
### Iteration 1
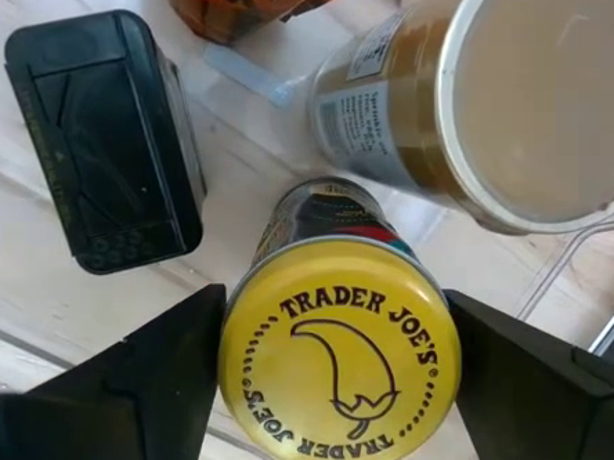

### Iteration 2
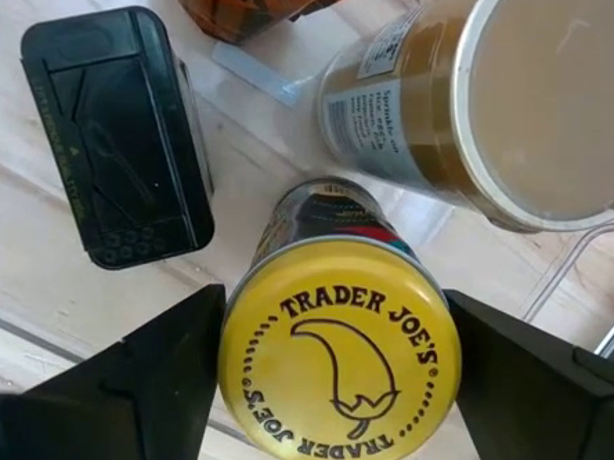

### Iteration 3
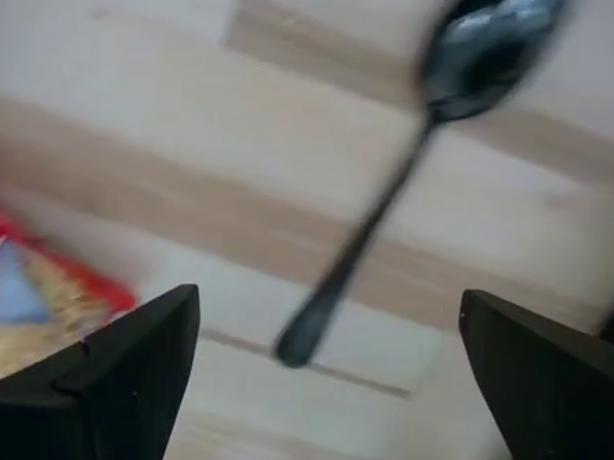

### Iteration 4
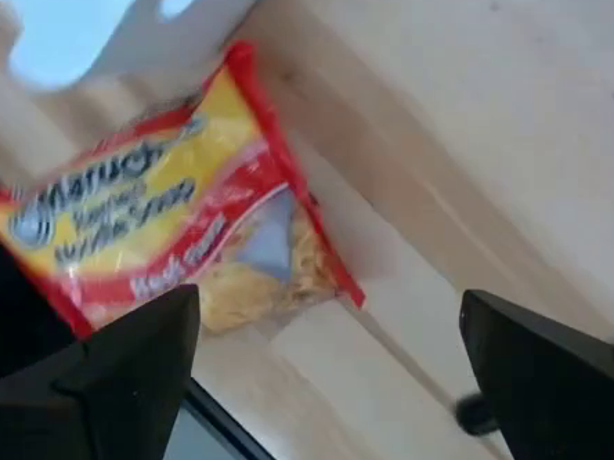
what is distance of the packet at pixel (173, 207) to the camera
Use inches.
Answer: About 6.8 inches.
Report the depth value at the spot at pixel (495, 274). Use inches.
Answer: About 7.5 inches.
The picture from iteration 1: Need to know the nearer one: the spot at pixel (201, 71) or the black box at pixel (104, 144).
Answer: The black box at pixel (104, 144).
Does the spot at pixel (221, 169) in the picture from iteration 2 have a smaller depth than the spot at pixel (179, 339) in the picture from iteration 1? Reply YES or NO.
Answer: NO.
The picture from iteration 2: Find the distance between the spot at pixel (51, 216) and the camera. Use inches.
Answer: About 7.1 inches.
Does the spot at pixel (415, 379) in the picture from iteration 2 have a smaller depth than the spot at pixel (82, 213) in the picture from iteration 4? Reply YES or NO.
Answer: YES.
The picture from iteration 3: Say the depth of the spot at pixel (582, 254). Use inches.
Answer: About 8.5 inches.
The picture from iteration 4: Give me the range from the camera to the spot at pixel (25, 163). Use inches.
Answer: About 9.3 inches.
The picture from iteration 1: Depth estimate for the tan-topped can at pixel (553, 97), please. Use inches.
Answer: About 3.5 inches.
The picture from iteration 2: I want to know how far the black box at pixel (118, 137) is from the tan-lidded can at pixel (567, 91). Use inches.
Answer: About 3.7 inches.
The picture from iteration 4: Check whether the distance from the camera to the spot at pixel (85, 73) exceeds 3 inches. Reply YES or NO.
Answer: YES.
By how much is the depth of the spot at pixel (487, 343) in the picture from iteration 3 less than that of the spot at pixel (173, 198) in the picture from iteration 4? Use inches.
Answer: 3.2 inches.
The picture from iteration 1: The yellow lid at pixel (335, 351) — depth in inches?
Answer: About 3.3 inches.
